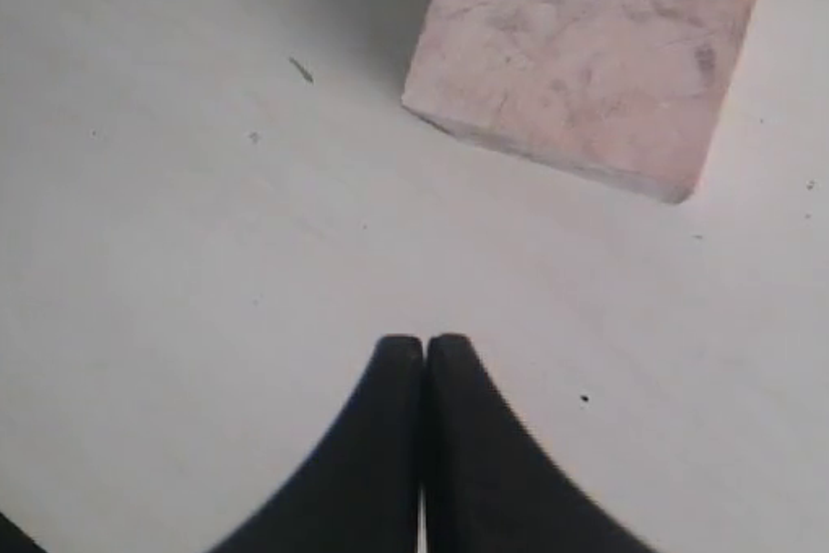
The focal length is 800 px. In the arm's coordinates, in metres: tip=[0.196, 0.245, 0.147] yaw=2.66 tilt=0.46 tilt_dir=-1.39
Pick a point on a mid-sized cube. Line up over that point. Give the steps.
Mid-sized cube: pixel (579, 49)
Going straight down, the gripper lands at: (546, 267)
Gap right in the image: about 0.016 m
Gap up in the image: about 0.065 m
Image right, in the arm's axes = (cos(yaw), sin(yaw)) = (cos(2.66), sin(2.66)) = (-0.886, 0.463)
Image up, in the arm's axes = (-sin(yaw), cos(yaw)) = (-0.463, -0.886)
Move = gap right * image right + gap up * image up = 0.016 * (-0.886, 0.463) + 0.065 * (-0.463, -0.886) = (-0.044, -0.050) m
New position = tip + move = (0.196, 0.245) + (-0.044, -0.050) = (0.152, 0.195) m
Distance to move = sqrt((-0.044)^2 + (-0.050)^2) = 0.067 m
Lined up before moving (within 0.02 m)? 0.067 >= 0.02, so no
